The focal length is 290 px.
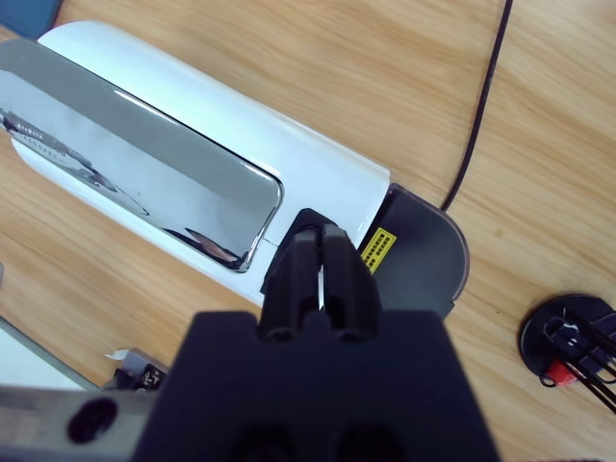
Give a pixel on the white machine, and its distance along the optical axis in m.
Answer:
(242, 184), 0.124 m

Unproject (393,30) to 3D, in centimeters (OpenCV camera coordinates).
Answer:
(8.0, -22.3, 29.5)

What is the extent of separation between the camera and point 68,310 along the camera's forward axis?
0.433 meters

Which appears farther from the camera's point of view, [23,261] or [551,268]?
[23,261]

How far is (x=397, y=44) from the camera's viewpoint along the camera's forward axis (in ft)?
0.973

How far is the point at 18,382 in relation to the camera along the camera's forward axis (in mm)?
492

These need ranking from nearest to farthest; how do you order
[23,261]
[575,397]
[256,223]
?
1. [256,223]
2. [575,397]
3. [23,261]

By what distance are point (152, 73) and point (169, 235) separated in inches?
2.88

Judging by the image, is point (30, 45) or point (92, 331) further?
point (92, 331)

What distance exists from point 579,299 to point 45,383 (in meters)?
0.800

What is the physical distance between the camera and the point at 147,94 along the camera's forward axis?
0.123 m

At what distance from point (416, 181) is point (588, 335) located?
25.5 cm

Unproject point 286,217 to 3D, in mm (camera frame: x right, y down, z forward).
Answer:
(-13, -12, 123)

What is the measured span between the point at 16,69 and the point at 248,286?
151mm

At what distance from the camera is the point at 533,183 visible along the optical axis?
0.991 ft

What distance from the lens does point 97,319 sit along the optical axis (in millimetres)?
427

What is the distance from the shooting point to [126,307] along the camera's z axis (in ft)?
1.361

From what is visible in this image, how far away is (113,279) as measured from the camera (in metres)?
0.409
